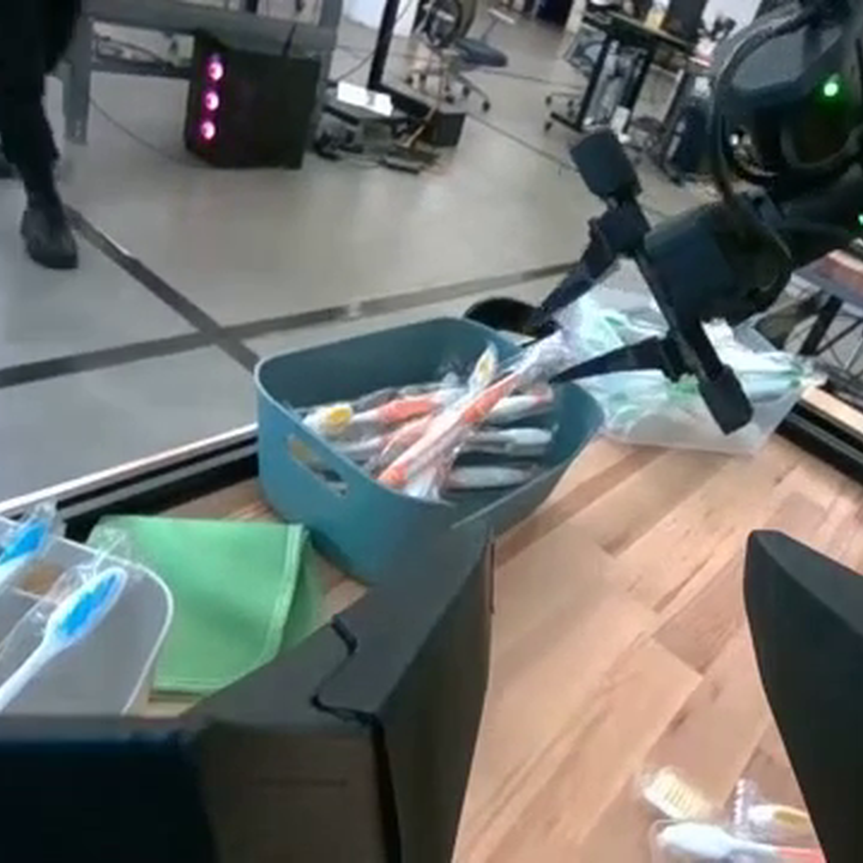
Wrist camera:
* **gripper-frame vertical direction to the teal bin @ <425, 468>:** down
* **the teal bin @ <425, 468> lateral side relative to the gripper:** left
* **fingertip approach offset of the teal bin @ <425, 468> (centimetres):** 33.3
